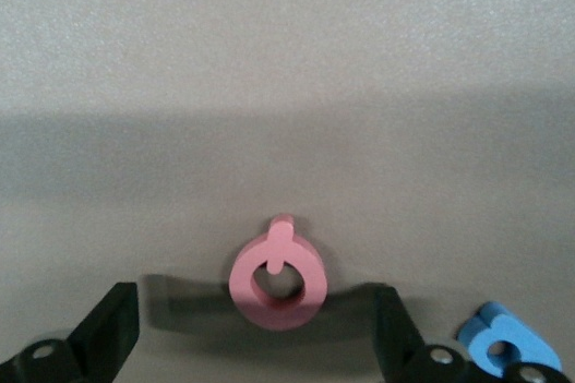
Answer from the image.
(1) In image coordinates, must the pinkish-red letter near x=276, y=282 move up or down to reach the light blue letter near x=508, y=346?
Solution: down
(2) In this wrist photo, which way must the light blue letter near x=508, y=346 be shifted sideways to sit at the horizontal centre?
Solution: left
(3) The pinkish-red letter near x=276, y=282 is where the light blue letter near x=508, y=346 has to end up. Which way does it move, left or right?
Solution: left
